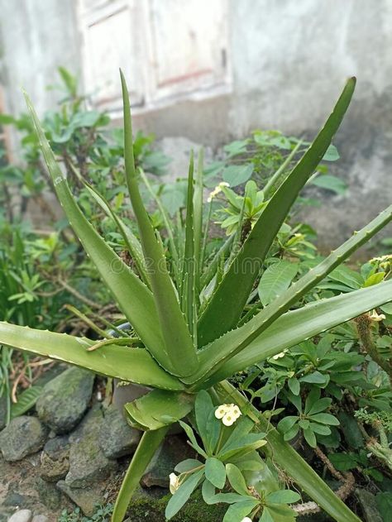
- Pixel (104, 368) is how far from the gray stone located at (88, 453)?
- 336 millimeters
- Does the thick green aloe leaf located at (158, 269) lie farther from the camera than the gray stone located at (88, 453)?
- no
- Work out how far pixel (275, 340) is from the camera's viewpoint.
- 1029 millimeters
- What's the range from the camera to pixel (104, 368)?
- 1044 millimeters
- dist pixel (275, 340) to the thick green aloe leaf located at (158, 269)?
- 208 millimeters
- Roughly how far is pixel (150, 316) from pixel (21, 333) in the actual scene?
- 203 millimeters
